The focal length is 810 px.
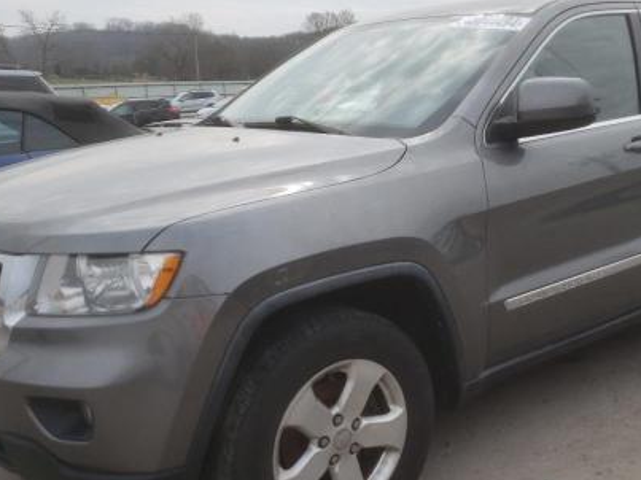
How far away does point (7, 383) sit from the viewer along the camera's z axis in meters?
2.16

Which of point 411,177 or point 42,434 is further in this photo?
point 411,177

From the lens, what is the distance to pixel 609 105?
3.27 m

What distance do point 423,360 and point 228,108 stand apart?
1.65m

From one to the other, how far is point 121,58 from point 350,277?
58.0 meters

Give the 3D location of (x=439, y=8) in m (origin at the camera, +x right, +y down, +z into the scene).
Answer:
(0.52, -1.00, 3.55)

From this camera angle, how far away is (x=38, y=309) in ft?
7.06

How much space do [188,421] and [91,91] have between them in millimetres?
48590

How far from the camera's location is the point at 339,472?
8.01ft

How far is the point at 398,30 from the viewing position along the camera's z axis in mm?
3453

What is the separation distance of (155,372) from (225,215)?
1.48 feet

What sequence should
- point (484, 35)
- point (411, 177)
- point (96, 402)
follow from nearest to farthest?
1. point (96, 402)
2. point (411, 177)
3. point (484, 35)

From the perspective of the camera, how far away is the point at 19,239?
2251 millimetres

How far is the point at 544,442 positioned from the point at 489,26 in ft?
5.52

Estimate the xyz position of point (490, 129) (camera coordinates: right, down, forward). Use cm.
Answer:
(59, -38, 278)

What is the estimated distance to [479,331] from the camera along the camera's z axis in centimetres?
274

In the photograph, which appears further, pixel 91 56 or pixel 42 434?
pixel 91 56

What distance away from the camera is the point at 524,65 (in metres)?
2.95

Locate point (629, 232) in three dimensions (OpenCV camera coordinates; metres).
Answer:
(1.26, -0.03, 3.23)

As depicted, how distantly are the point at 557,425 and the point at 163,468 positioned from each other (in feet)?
6.20

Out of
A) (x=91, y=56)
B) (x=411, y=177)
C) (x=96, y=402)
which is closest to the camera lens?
(x=96, y=402)

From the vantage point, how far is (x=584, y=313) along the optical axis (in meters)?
3.14

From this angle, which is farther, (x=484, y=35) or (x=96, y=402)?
(x=484, y=35)
